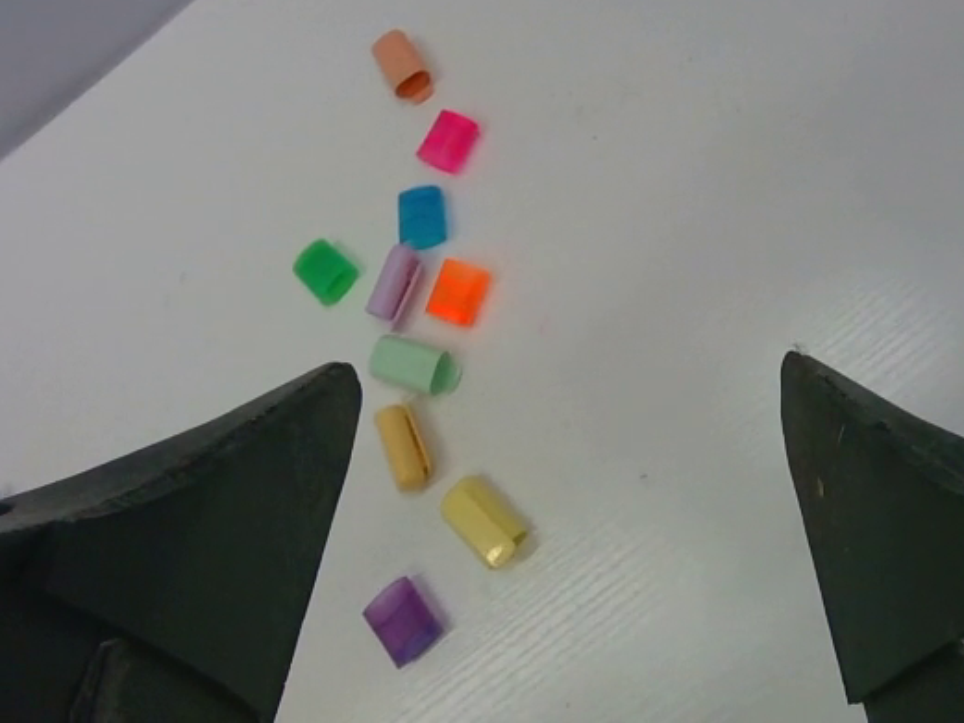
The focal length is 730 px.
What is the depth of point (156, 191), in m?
0.469
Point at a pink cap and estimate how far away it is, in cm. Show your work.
Location: (446, 148)
Opposite edges: (436, 167), (462, 116)
Span in the image = √((462 - 436)² + (167 - 116)²) = 57 px
Actual span ≈ 3.2 cm
Distance from the camera = focal length · actual span / span in the image = 730 · 3.2 / 57 = 41.0 cm
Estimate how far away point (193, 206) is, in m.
0.456
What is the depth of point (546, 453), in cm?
34.7
